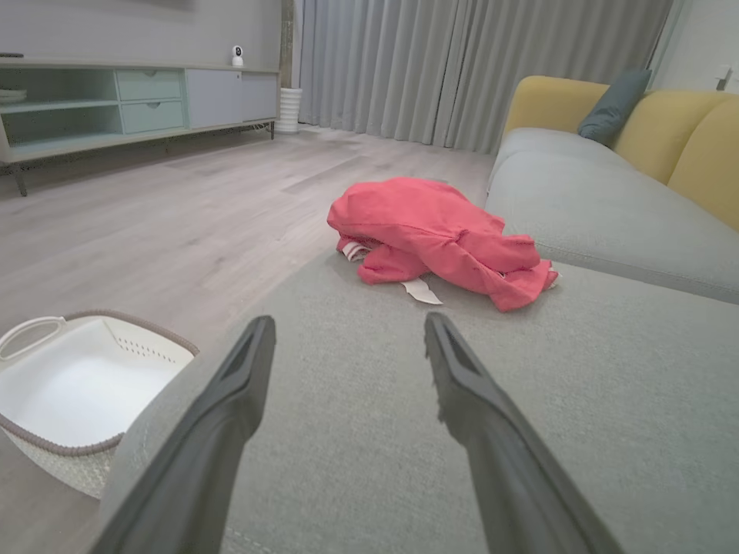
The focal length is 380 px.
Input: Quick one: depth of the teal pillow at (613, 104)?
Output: Roughly 218.8 cm.
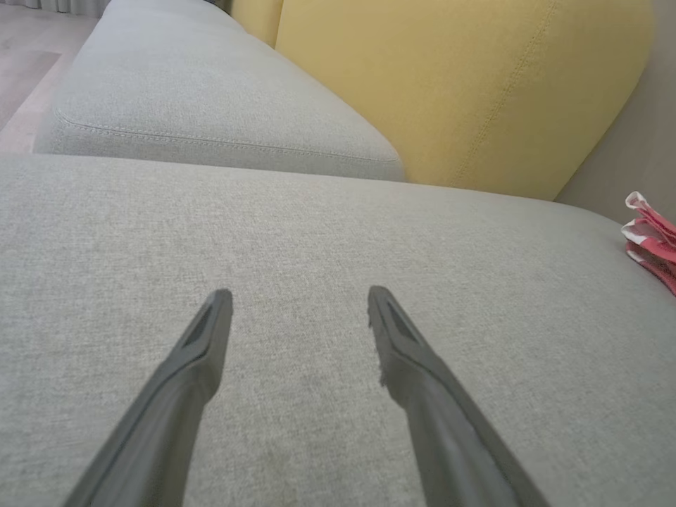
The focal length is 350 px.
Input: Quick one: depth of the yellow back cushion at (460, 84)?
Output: Roughly 58.5 cm.
